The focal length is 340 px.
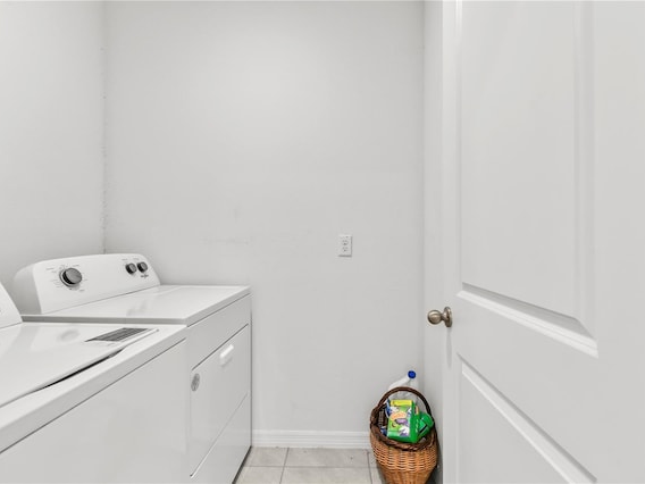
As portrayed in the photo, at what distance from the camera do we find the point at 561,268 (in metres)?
0.52

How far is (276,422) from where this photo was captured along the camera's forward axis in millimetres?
1797

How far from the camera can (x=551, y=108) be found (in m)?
0.55

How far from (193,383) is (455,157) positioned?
3.42 feet

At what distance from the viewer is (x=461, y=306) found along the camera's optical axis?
90 centimetres

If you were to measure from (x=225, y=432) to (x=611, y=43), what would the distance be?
158 centimetres

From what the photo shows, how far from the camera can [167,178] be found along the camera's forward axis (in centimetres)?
184

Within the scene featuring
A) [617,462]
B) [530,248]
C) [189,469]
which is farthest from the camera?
[189,469]

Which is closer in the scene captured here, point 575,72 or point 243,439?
point 575,72

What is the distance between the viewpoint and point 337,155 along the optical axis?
70.5 inches

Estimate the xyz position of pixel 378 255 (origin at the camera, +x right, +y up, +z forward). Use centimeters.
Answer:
(29, -7, 178)

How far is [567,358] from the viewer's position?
51cm

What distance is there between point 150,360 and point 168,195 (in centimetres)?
118

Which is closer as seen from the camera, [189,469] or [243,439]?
[189,469]

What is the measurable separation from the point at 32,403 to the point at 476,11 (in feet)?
3.86

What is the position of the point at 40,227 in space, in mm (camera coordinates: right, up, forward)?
(-1185, 60, 1497)

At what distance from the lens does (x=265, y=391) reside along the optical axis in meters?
1.80

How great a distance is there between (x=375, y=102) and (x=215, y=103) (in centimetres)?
84

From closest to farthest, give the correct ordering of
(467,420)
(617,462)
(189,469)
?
(617,462), (467,420), (189,469)

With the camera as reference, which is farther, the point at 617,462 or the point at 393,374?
the point at 393,374

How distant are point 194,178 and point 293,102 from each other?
2.14 ft

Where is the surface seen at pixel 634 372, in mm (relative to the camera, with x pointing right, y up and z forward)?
(369, -154, 395)

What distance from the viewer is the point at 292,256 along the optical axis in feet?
5.92
